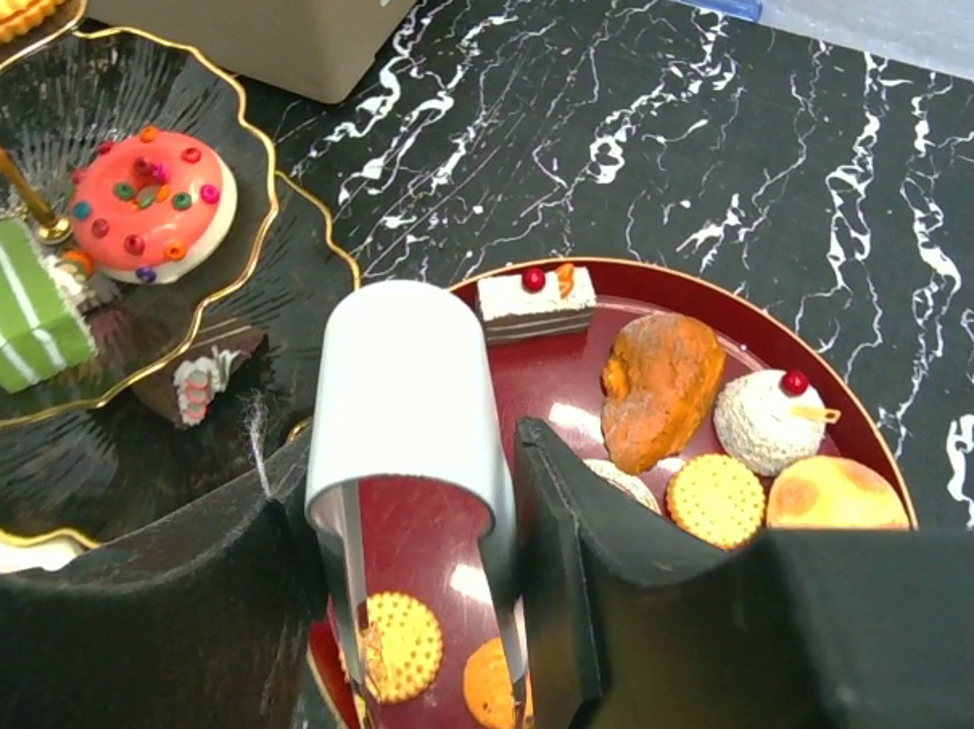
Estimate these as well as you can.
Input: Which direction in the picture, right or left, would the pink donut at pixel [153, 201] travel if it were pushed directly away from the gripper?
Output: left
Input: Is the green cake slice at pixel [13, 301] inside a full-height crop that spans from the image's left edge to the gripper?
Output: yes
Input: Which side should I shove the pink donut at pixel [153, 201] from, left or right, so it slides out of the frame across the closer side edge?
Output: right
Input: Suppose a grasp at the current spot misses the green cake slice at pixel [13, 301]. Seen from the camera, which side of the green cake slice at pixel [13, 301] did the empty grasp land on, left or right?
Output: right
